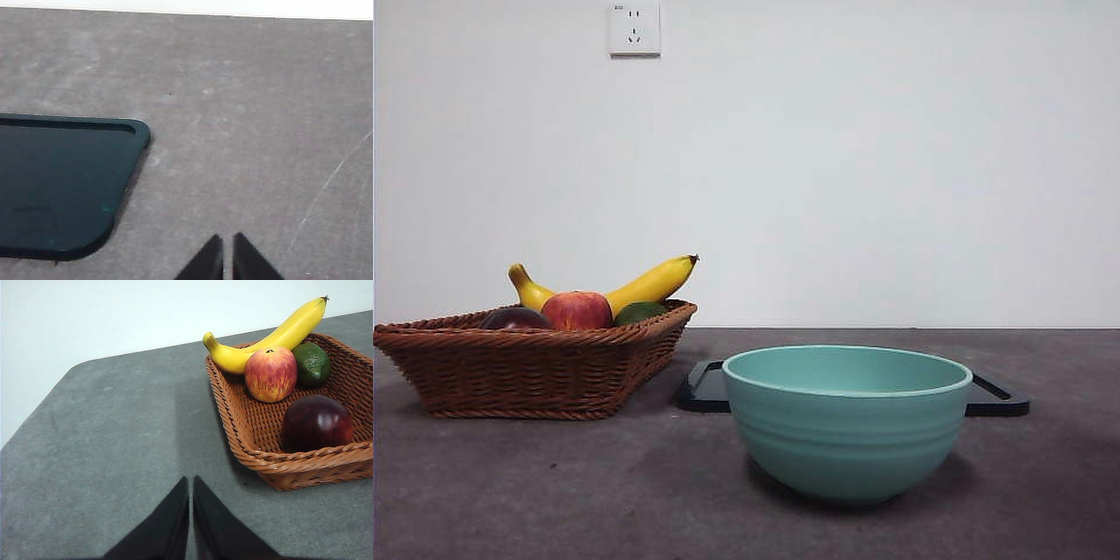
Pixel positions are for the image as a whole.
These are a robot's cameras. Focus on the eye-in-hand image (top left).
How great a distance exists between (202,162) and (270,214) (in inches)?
3.20

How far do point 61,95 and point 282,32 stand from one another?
0.34 meters

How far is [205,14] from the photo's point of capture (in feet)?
2.29

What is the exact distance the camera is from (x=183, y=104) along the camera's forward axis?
1.463 ft

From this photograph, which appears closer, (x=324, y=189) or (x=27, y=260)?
(x=27, y=260)

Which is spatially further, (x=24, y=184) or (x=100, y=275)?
(x=24, y=184)

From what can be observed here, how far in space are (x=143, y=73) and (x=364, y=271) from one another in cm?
34.5

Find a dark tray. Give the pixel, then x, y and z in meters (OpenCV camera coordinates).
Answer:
(9, 180), at (-0.133, 0.031, 0.340)

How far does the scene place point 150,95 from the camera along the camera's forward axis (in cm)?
46.3

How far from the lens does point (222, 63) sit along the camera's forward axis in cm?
53.5

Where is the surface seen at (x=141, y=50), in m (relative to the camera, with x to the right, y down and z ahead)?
(-0.059, -0.118, 0.574)

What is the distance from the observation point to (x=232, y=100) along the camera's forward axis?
449 millimetres

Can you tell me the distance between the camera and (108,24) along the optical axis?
66.5cm

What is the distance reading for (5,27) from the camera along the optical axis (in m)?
0.66

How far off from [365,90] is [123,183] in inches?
11.52

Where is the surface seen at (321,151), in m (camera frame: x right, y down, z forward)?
(0.117, 0.010, 0.364)

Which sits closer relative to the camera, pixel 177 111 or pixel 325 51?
pixel 177 111

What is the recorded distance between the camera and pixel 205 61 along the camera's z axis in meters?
0.54
